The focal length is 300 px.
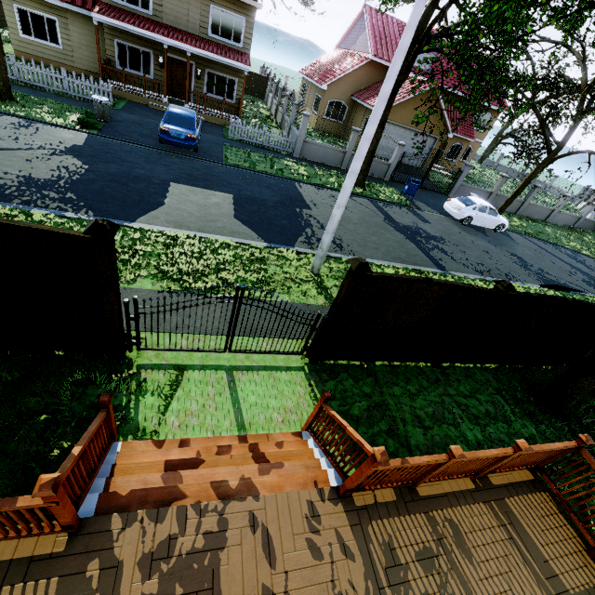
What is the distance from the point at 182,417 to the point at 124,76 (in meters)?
20.4

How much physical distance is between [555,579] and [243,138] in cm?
2019

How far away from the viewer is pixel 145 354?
17.8ft

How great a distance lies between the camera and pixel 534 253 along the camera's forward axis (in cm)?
1816

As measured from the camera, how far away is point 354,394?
6035mm

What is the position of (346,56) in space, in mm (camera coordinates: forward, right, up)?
(27938, 4583, 22656)

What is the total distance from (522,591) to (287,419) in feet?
11.7

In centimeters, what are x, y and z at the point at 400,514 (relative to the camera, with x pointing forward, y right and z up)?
(379, 131, -276)

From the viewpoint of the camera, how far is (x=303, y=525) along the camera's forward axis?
3.40m

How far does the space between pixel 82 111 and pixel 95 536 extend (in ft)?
58.7

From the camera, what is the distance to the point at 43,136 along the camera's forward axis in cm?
1122

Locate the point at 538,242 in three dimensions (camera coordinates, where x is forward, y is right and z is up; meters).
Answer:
(20.62, 16.73, 3.83)

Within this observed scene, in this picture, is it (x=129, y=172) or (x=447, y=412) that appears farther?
(x=129, y=172)

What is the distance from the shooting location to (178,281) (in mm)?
7148

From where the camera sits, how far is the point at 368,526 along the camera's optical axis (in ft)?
11.8

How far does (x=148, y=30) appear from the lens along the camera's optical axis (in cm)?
1560

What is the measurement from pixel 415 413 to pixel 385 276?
303 cm

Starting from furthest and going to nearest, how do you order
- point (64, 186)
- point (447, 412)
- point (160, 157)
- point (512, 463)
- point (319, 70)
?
point (319, 70) → point (160, 157) → point (64, 186) → point (447, 412) → point (512, 463)

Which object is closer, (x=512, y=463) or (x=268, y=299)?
(x=512, y=463)

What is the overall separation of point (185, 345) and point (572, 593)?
6578 mm

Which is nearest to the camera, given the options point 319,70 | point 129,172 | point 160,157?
point 129,172

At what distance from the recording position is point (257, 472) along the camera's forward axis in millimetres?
3859
